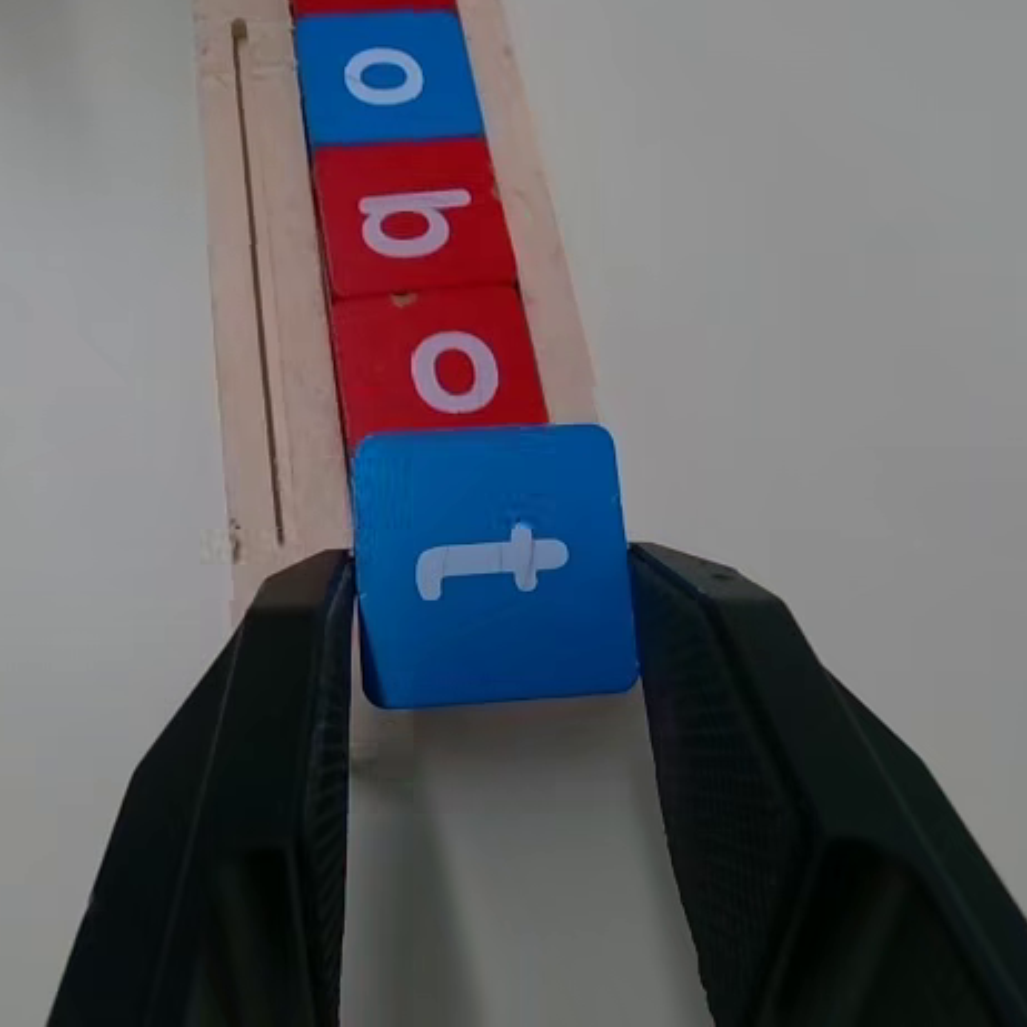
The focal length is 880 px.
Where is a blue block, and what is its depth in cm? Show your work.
Location: (490, 532)
Opposite edges: (482, 429), (503, 699)
Size in pixels = sqrt((503 - 482)**2 + (699 - 429)**2) = 271 px
Physical size ~ 3.0 cm
Distance = focal length * physical size / size in pixels = 880 * 3.0 / 271 = 9.7 cm
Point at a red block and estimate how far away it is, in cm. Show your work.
Location: (441, 359)
Opposite edges: (339, 376), (532, 348)
Size in pixels = sqrt((532 - 339)**2 + (376 - 348)**2) = 195 px
Physical size ~ 3.0 cm
Distance = focal length * physical size / size in pixels = 880 * 3.0 / 195 = 13.5 cm
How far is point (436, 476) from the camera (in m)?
0.100
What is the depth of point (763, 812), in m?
0.064
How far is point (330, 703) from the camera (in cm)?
7.4
